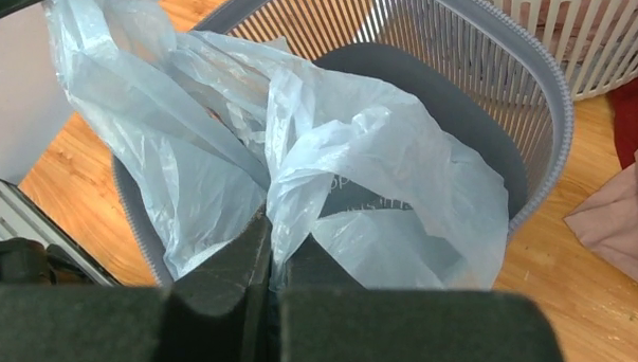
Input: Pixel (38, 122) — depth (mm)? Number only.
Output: 784
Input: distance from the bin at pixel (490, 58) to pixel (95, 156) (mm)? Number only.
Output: 645
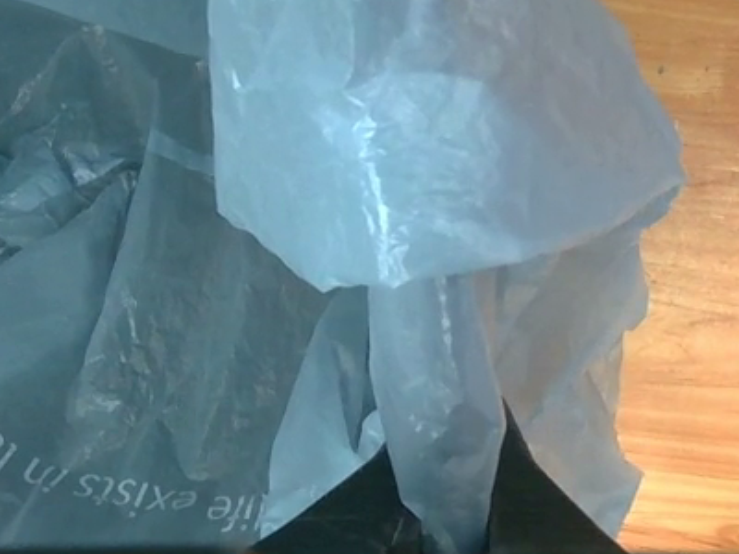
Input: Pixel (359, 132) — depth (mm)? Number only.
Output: 94
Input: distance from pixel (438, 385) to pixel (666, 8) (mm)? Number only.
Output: 313
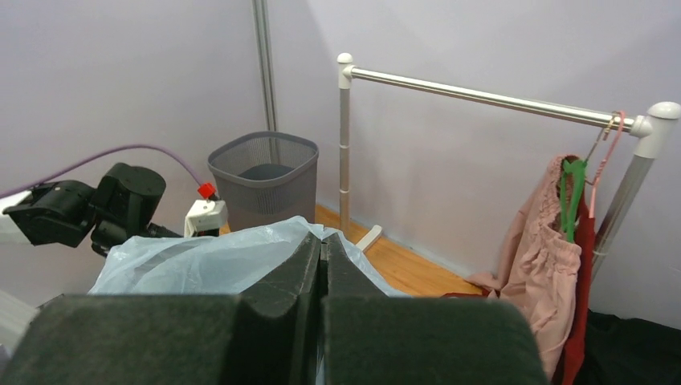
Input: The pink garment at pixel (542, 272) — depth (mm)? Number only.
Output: 465
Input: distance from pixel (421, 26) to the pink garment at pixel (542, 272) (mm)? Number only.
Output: 551
